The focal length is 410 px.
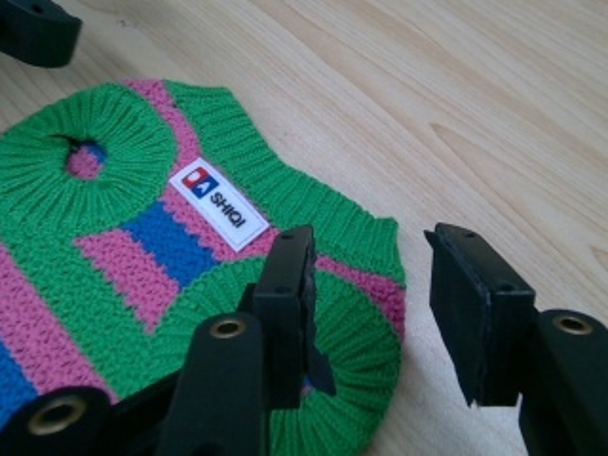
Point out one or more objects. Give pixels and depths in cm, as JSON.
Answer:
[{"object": "sweater", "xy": [80, 247], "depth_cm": 13.8}]

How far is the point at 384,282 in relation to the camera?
122 millimetres

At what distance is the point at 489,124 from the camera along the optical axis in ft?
0.550

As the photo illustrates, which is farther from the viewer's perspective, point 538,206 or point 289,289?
point 538,206

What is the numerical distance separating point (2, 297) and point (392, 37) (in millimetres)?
188

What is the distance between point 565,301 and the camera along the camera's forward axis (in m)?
0.128

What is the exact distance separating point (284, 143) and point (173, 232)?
0.057 meters

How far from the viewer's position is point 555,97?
0.174 meters

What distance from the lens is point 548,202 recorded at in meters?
0.147

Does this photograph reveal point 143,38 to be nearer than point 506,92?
No

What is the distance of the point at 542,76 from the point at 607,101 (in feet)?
0.098

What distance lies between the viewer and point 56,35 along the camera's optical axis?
0.464 feet

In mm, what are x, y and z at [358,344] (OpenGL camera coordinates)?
(14, -31, -108)

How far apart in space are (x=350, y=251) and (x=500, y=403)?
6.7 cm

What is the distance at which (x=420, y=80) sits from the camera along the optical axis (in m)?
0.182

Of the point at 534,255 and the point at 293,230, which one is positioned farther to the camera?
the point at 534,255

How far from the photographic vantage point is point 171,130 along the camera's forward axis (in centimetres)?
16.1

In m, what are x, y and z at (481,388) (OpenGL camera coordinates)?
(0.031, -0.028, -0.070)
